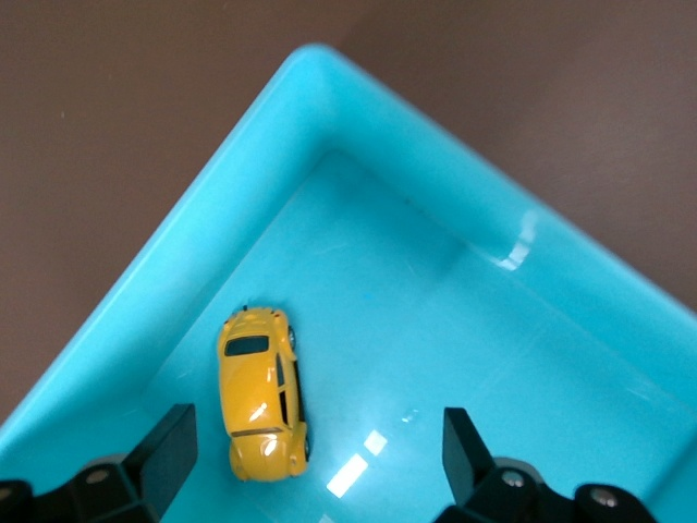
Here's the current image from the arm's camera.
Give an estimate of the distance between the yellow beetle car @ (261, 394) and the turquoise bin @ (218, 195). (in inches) The yellow beetle car @ (261, 394) and the turquoise bin @ (218, 195) are 4.5 inches apart.
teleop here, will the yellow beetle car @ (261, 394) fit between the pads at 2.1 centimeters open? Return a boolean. False
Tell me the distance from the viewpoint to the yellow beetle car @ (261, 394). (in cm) In camera coordinates, the yellow beetle car @ (261, 394) has a depth of 24.0 centimeters.
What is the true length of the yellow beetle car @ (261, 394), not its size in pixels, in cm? Measured along its longest side, the yellow beetle car @ (261, 394) is about 10.6 centimeters.
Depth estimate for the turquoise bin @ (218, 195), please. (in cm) The estimated depth of the turquoise bin @ (218, 195) from the camera is 20.1 centimeters.
